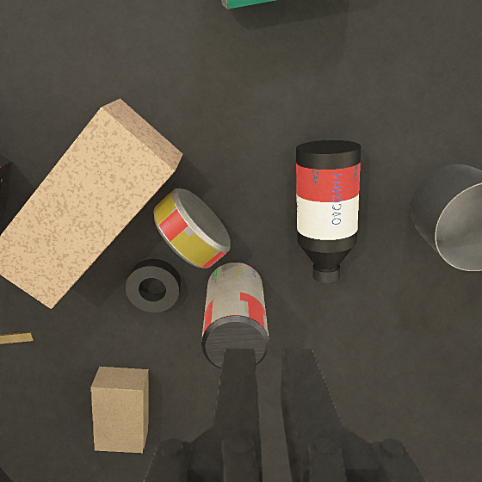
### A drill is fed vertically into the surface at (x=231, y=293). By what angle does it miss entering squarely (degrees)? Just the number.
90

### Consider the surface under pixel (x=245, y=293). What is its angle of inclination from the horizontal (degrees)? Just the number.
90

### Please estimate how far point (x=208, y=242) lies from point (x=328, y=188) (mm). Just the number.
126

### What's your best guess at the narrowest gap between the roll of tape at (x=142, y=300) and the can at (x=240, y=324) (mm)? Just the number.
33

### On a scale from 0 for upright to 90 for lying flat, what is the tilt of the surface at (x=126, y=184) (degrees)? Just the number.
90

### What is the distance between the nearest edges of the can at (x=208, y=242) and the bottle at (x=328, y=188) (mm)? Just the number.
73

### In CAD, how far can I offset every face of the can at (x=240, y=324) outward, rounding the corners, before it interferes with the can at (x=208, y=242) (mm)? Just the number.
24

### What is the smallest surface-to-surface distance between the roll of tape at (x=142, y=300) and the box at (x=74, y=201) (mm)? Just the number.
45

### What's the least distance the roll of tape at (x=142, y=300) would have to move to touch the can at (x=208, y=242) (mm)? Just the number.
50

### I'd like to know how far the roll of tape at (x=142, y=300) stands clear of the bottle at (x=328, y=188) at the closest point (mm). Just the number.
147

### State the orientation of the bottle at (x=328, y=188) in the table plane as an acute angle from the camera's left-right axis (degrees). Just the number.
86

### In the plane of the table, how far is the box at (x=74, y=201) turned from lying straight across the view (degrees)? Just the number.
47

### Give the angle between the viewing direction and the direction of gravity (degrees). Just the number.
24

